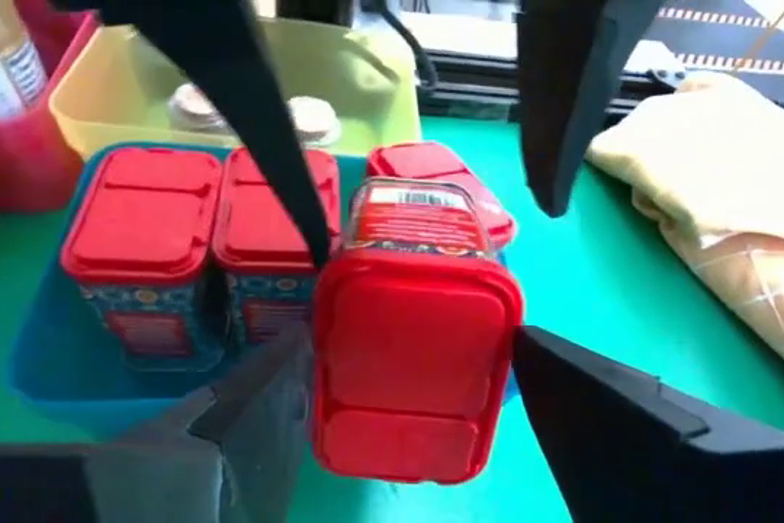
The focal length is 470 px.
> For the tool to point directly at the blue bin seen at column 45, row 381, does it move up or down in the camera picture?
down
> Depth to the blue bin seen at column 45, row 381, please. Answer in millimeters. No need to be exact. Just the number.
167
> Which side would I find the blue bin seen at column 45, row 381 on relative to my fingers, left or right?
left
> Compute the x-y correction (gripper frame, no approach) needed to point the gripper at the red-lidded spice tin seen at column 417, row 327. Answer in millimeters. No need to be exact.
left by 2, then up by 5
